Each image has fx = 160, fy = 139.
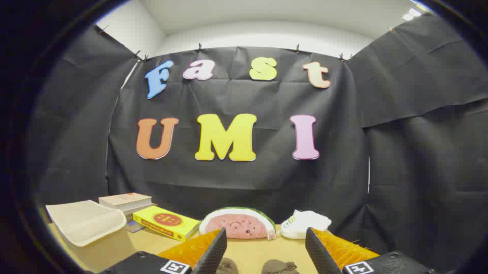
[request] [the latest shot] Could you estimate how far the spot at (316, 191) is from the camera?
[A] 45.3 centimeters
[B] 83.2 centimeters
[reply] B
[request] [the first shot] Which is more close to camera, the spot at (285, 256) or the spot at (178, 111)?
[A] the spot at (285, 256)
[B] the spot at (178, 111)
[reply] A
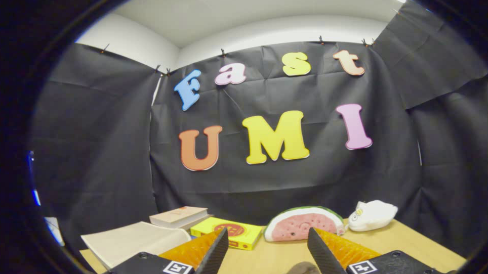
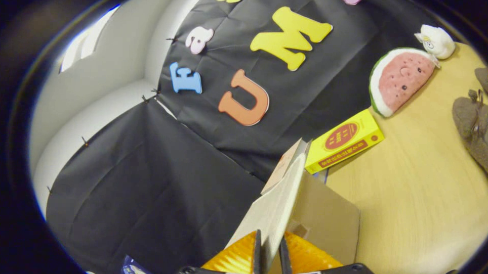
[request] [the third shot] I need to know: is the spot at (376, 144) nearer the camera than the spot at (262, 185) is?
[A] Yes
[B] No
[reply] A
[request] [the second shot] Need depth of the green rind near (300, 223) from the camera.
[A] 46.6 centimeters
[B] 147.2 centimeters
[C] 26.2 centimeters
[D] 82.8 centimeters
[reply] A
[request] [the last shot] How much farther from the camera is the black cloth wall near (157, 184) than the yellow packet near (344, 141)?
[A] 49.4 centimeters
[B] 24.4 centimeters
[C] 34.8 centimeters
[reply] A
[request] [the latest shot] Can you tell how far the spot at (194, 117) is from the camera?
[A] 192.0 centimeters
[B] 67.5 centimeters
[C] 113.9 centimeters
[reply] C
